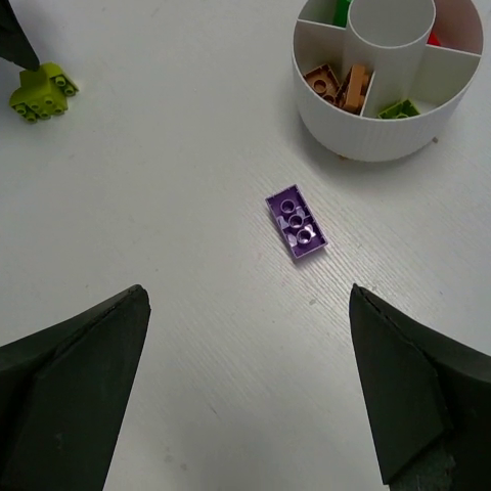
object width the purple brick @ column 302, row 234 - 33 mm
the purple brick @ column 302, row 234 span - 62 mm
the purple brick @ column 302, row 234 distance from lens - 366 mm
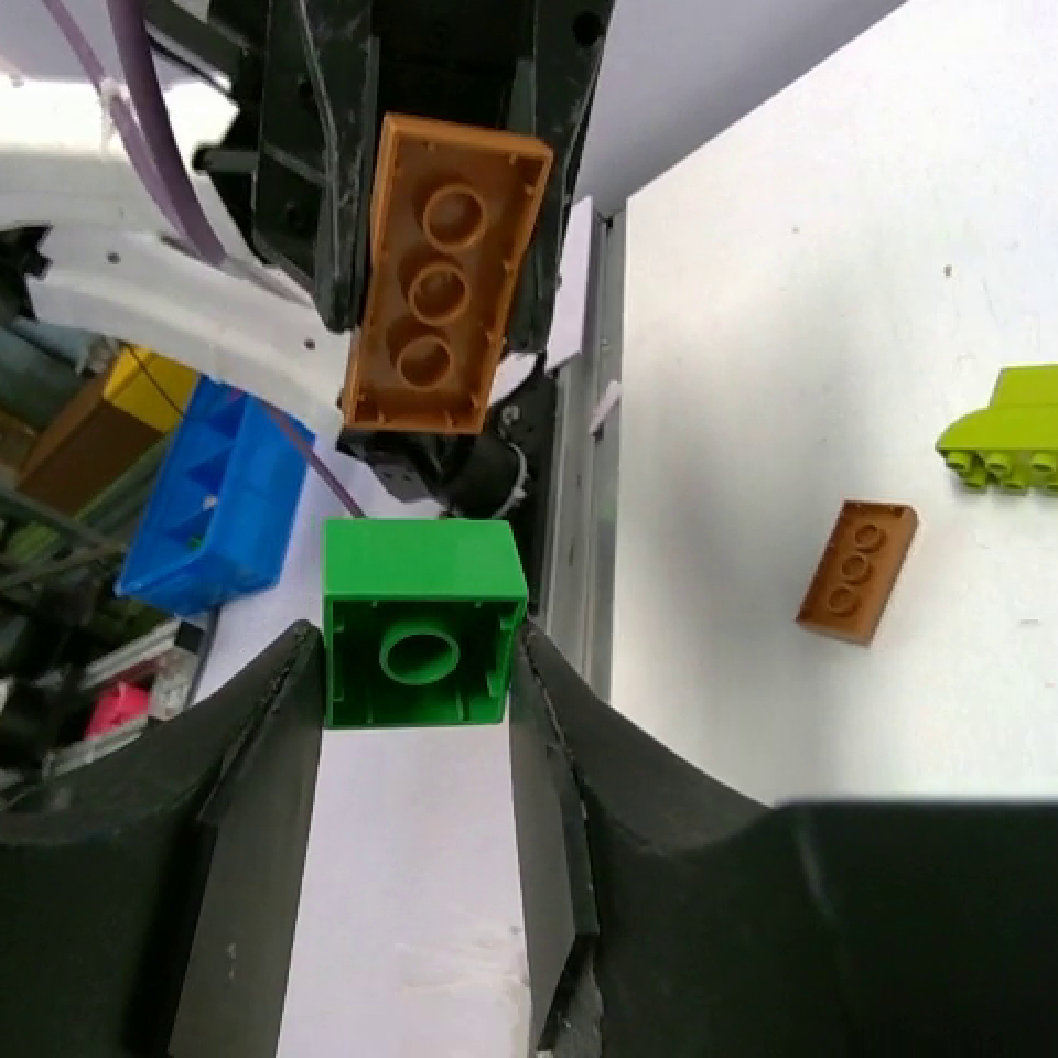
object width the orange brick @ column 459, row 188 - 29 mm
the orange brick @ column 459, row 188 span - 65 mm
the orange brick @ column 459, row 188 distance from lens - 161 mm
